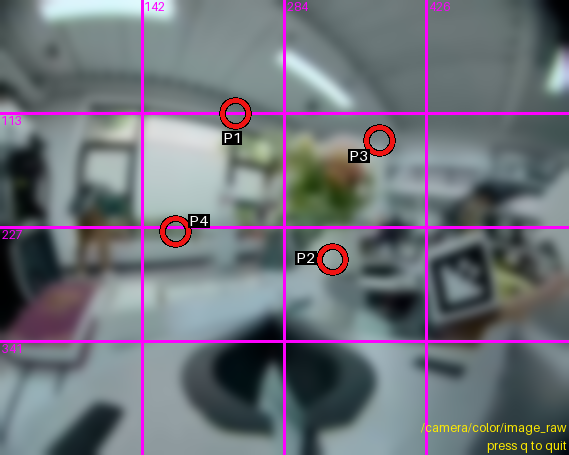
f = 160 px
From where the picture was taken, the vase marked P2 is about 0.20 m away.
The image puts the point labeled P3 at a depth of 2.84 m.
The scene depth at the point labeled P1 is 2.42 m.
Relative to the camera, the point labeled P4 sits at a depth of 2.41 m.
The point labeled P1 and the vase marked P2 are 3.17 m apart.
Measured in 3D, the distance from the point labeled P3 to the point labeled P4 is 4.27 m.
